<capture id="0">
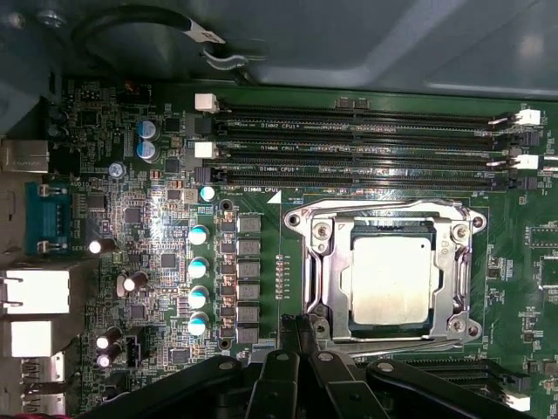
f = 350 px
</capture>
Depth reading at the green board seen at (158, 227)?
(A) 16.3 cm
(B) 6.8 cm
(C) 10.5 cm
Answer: (A) 16.3 cm
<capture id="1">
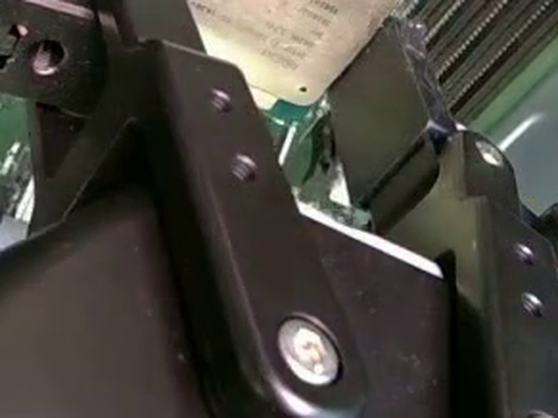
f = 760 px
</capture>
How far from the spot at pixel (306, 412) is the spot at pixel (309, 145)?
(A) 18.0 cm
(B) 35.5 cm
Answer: (A) 18.0 cm
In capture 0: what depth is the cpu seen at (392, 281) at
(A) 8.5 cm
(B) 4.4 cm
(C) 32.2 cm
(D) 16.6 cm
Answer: (D) 16.6 cm
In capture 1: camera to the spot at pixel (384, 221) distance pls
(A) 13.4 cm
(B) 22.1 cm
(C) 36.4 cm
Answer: (A) 13.4 cm
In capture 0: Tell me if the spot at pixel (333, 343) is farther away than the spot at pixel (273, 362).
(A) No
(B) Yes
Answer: (B) Yes
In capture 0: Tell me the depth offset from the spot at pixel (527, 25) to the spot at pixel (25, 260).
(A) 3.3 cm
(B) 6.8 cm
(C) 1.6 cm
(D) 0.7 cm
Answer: (A) 3.3 cm
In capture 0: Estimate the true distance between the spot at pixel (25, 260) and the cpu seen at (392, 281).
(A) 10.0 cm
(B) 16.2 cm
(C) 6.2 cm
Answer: (B) 16.2 cm
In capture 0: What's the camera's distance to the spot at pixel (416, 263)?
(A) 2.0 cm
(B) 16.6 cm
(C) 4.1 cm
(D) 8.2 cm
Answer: (B) 16.6 cm
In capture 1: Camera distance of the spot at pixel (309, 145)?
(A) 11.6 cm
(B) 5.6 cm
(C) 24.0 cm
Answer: (C) 24.0 cm
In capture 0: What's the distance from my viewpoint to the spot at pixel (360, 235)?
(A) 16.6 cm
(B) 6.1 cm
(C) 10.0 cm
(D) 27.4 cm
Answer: (A) 16.6 cm
